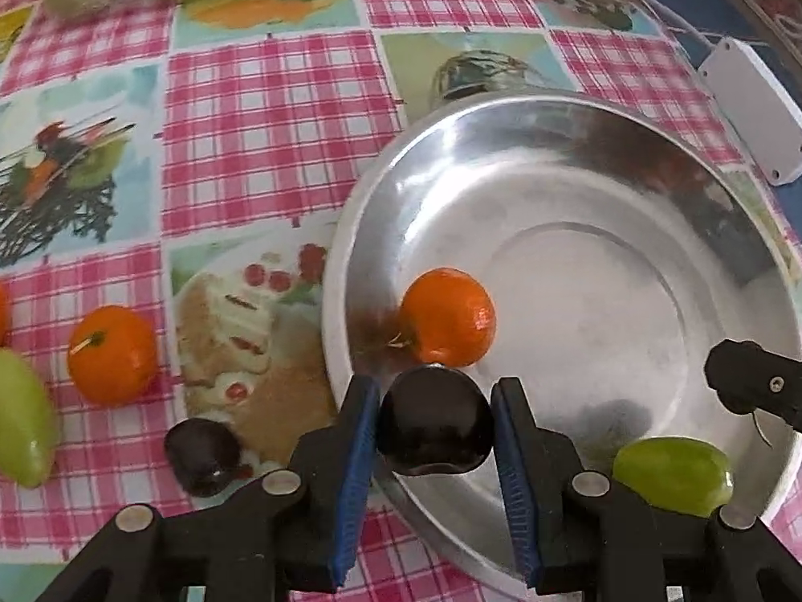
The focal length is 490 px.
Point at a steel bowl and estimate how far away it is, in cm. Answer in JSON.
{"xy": [581, 145], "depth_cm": 24.2}
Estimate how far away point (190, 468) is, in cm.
13.6
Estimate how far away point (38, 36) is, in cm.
22.9
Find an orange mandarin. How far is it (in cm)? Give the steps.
Location: (449, 317)
Edge pixels: (399, 309), (496, 325)
Apparent size = √((496 - 399)² + (325 - 309)²) = 98 px
Actual size ≈ 3.5 cm
Depth = focal length · actual size / apparent size = 490 · 3.5 / 98 = 17.5 cm
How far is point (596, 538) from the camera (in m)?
0.07
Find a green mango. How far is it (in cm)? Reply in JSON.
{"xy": [673, 476], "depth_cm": 15.5}
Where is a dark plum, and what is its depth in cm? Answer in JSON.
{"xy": [434, 432], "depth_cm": 10.6}
